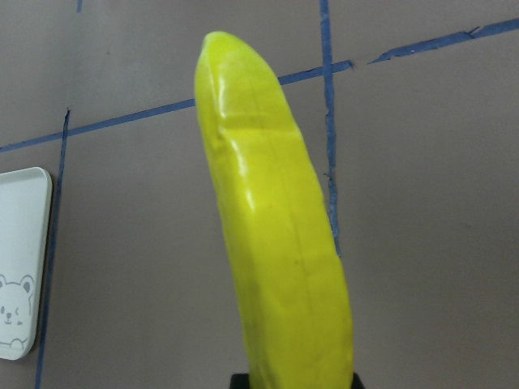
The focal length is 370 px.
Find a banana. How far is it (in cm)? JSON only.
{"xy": [290, 288], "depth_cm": 11.8}
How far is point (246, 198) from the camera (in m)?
0.123
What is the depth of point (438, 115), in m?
0.328
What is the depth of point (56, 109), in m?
0.578
